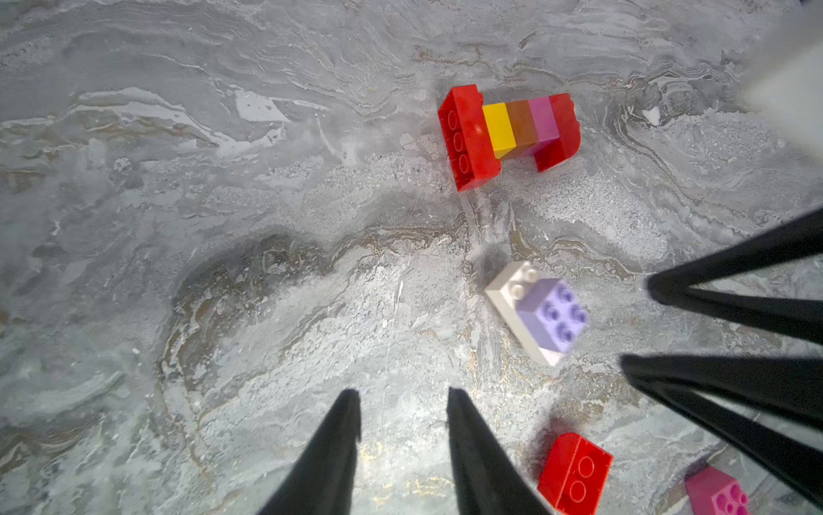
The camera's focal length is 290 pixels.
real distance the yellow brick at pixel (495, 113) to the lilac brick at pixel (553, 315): 5.3 inches.
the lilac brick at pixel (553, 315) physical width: 1.4 inches.
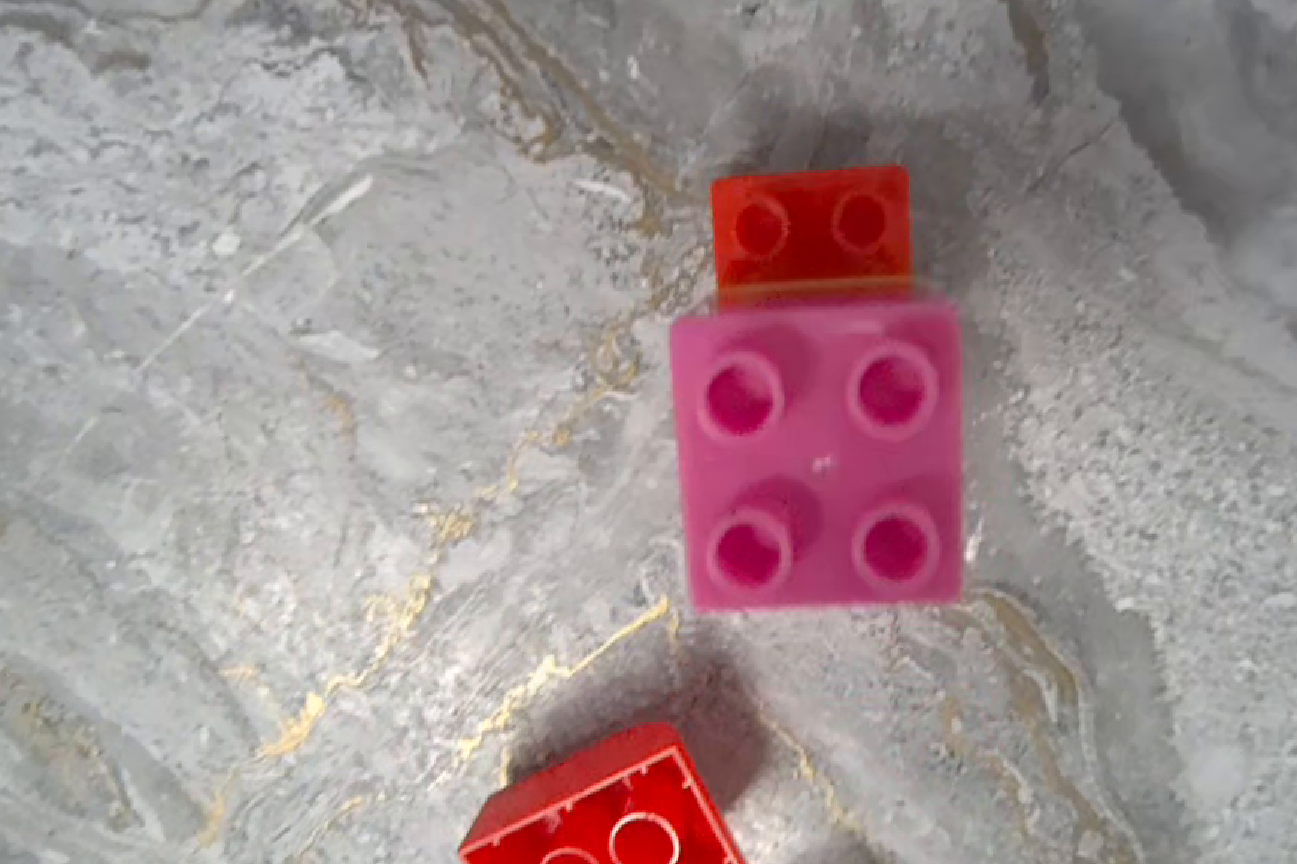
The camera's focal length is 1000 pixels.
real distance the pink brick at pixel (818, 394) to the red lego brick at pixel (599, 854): 4.5 inches.
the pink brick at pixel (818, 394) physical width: 1.2 inches.
